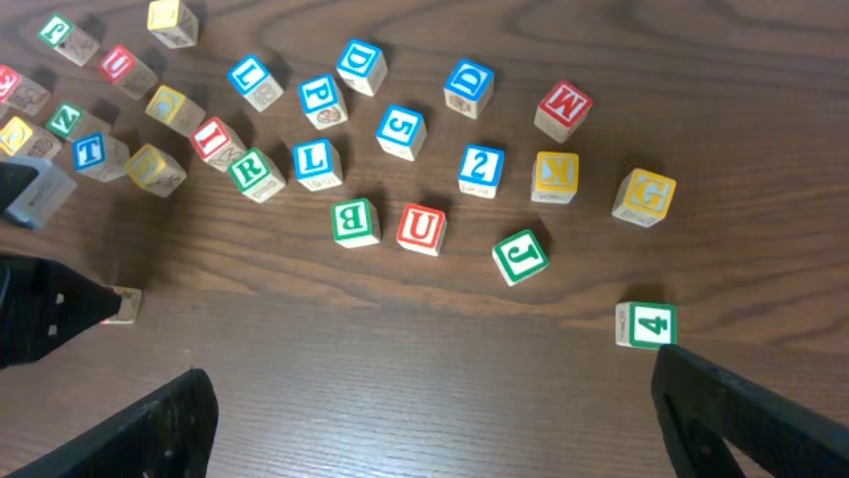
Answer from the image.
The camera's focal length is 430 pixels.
### Tell me whether the jaws would still fall short of the cube at pixel (646, 187) once pushed 500 mm along their axis.
No.

### Left of the end effector or right of it, where's the cube at pixel (646, 187)?
right

